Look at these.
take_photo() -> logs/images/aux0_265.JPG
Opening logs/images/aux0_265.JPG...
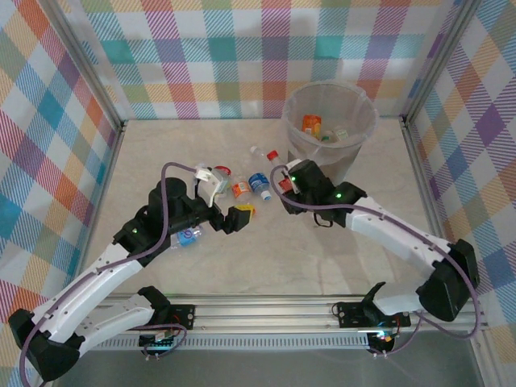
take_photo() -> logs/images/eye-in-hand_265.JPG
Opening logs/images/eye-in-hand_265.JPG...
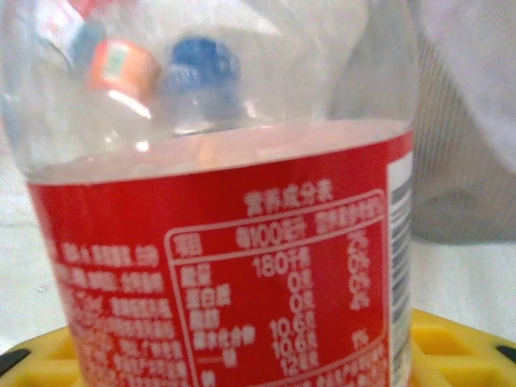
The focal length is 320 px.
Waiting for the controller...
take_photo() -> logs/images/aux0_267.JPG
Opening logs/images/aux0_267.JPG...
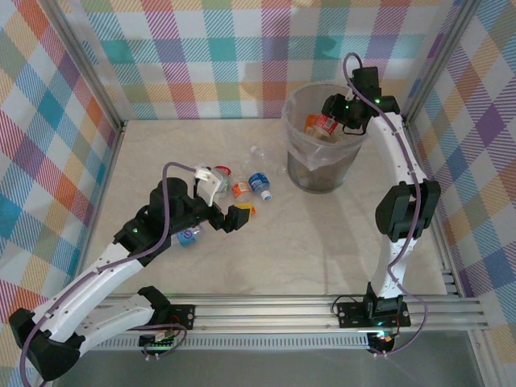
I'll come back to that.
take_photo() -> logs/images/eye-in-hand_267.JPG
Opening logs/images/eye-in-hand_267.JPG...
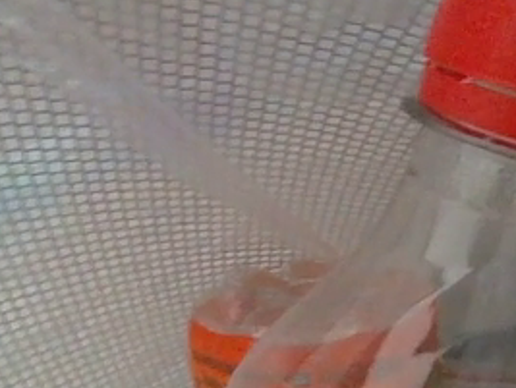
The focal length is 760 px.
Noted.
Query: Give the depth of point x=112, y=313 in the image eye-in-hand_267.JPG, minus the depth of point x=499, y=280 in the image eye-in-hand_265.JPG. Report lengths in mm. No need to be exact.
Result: -105 mm
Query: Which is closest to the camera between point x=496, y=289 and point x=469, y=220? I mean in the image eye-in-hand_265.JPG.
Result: point x=469, y=220
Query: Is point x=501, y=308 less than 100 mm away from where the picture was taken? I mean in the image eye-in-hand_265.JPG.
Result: no
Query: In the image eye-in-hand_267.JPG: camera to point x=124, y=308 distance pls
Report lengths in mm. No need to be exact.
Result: ~181 mm
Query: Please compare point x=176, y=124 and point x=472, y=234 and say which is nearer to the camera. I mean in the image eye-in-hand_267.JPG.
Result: point x=472, y=234
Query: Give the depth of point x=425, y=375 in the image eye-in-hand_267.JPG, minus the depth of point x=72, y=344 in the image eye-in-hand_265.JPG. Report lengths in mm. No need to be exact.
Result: 31 mm
